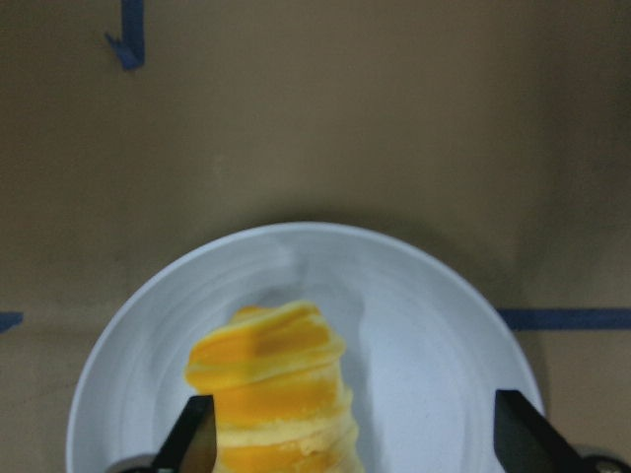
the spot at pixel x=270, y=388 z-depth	169 mm
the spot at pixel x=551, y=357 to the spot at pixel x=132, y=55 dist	237 mm
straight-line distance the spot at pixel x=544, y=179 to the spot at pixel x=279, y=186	120 mm
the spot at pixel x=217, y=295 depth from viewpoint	206 mm
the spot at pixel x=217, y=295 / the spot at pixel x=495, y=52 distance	165 mm
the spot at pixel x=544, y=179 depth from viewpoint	207 mm
